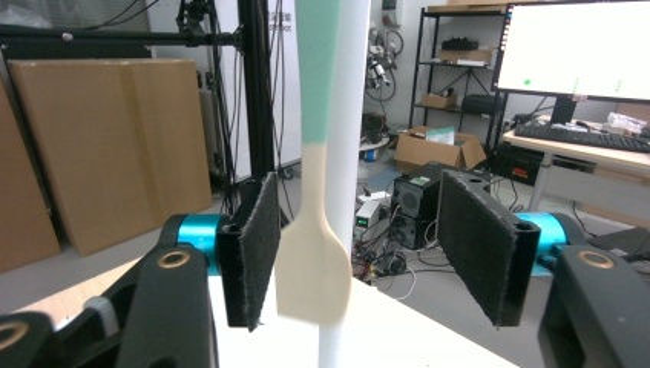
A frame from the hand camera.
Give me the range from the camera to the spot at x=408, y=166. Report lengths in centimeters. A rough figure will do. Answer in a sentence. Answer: In camera coordinates, the spot at x=408, y=166 has a depth of 266 cm.
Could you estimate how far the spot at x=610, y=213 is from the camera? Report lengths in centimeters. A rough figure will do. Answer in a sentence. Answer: In this image, the depth of the spot at x=610, y=213 is roughly 203 cm.
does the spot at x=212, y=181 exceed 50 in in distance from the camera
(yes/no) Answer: Yes
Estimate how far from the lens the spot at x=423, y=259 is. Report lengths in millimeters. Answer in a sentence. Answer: The estimated depth of the spot at x=423, y=259 from the camera is 1738 mm.
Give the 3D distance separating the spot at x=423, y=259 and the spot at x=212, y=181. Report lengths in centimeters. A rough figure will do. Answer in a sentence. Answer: From the spot at x=423, y=259 to the spot at x=212, y=181 it is 148 cm.
